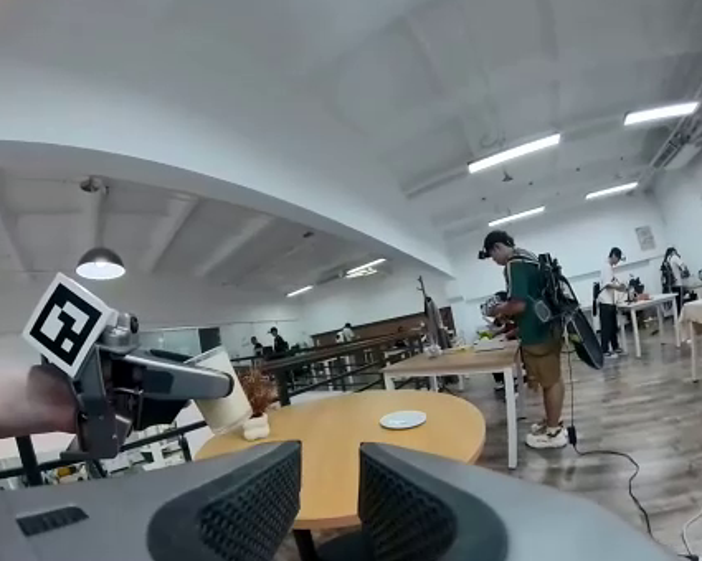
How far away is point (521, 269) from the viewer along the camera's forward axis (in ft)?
5.08

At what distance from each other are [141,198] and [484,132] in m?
5.37

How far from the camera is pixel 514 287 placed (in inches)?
61.34

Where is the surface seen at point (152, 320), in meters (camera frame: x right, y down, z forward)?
(-5.036, 0.863, 5.226)

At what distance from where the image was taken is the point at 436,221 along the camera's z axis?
6.08 meters

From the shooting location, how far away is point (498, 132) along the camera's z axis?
344.0cm

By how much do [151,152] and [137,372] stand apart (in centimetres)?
151.3

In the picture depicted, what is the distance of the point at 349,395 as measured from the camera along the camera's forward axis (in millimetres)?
1232

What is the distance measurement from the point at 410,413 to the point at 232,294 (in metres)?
6.60

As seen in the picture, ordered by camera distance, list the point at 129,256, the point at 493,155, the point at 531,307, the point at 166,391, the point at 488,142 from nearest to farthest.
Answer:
the point at 166,391 → the point at 531,307 → the point at 493,155 → the point at 488,142 → the point at 129,256

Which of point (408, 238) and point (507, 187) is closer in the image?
point (408, 238)

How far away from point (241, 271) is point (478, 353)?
6.23 metres

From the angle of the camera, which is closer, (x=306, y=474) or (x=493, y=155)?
(x=306, y=474)

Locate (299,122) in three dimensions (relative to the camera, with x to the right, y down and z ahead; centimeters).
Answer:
(-50.1, -166.0, 244.0)

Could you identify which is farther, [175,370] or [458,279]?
[458,279]

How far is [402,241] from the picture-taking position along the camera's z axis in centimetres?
381.6

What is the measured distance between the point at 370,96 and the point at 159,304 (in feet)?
21.33

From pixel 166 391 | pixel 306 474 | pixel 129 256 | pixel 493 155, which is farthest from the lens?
pixel 129 256

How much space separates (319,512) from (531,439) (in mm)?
1954

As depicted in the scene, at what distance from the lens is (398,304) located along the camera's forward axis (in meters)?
6.34

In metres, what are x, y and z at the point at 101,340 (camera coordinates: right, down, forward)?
(-0.215, 0.043, 0.153)

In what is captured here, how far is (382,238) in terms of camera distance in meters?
3.21

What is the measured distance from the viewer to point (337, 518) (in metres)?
0.30
